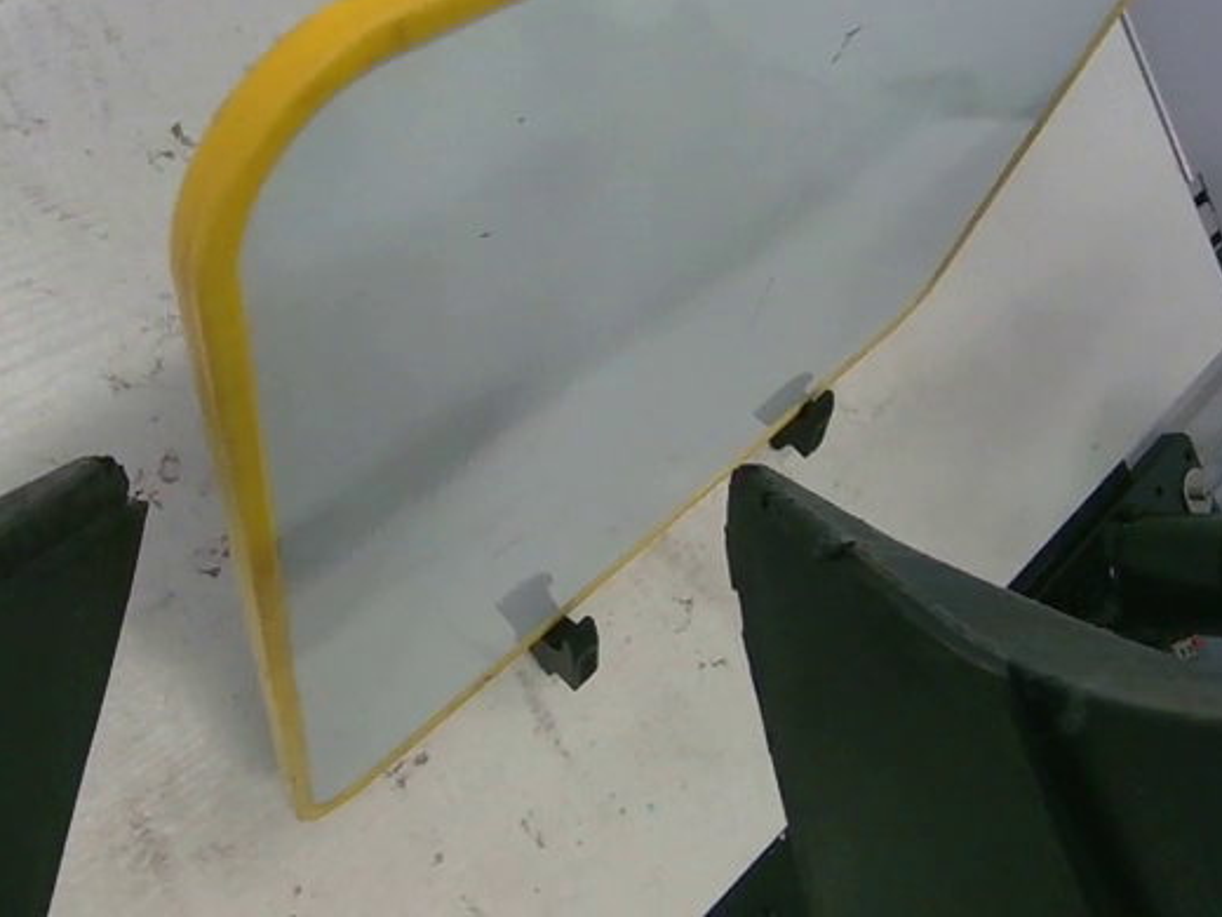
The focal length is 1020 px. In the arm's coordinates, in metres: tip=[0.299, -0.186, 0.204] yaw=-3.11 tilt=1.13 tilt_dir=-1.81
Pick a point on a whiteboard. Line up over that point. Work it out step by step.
Whiteboard: pixel (565, 241)
Going straight down, the gripper lands at: (367, 487)
Error right in the picture: about 0.023 m
Error up in the picture: about 0.039 m
Picture right, in the arm's axes = (cos(yaw), sin(yaw)) = (cos(-3.11), sin(-3.11)) = (-1.000, -0.032)
Picture up, in the arm's axes = (-sin(yaw), cos(yaw)) = (0.032, -1.000)
Move = error right * picture right + error up * picture up = 0.023 * (-1.000, -0.032) + 0.039 * (0.032, -1.000) = (-0.022, -0.040) m
New position = tip + move = (0.299, -0.186) + (-0.022, -0.040) = (0.277, -0.226) m
Distance to move = sqrt((-0.022)^2 + (-0.040)^2) = 0.046 m
Lined up to begin with (within 0.02 m)? 0.046 >= 0.02, so no
